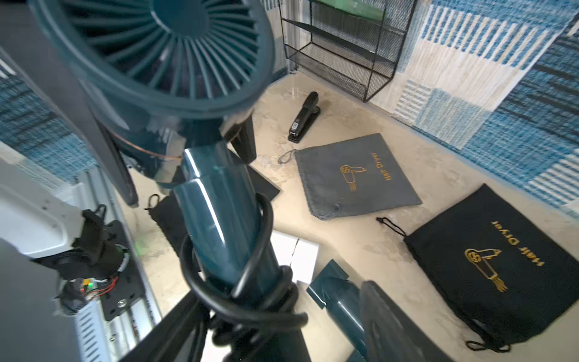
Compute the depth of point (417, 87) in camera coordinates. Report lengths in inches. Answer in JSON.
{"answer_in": 21.5}
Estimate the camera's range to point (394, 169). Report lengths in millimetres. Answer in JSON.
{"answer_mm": 510}
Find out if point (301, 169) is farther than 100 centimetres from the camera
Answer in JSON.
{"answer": false}
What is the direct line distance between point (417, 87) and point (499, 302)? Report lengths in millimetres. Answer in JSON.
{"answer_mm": 471}
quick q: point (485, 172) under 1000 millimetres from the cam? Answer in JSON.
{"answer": true}
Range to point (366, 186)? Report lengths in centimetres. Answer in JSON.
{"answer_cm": 49.3}
